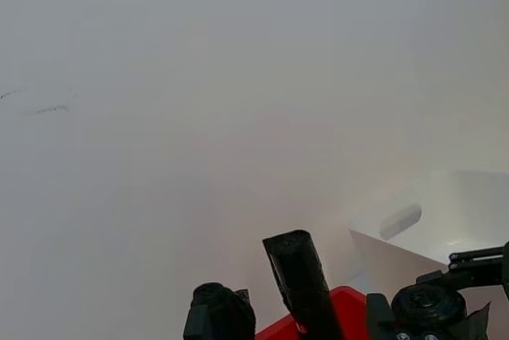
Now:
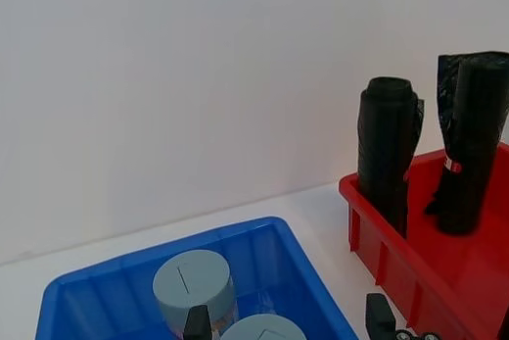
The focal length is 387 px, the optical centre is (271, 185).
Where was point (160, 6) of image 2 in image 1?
[24, 268]
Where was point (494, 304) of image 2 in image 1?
out of view
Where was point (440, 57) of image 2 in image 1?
[264, 239]
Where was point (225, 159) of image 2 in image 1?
out of view
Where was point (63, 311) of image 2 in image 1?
out of view
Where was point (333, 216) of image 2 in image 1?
out of view
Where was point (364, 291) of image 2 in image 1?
out of view
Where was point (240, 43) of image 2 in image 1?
[104, 271]
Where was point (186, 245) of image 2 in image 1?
out of view
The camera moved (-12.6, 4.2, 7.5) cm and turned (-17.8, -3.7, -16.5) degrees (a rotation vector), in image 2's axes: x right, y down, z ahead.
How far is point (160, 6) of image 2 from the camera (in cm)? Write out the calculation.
In image 1: (24, 268)
Lens distortion: small
With the camera's turn undone = (24, 268) rotated by (17.8, 3.7, 16.5) degrees = (60, 79)
Disparity in x = 60 − 160 = -100 px
Pixels from centre = 60 − 271 = -211 px
Depth = (focal length × move right − pixels from centre × move ahead) / disparity = (387 × (-12.6) − (-211) × 7.5) / (-100) = (-4876.2 − (-1582.5)) / (-100) = -3293.7 / (-100) = 32.9 cm
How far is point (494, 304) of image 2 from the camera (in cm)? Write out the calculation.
In image 1: out of view, so can't triangulate
Depth ≈ 30.4 cm
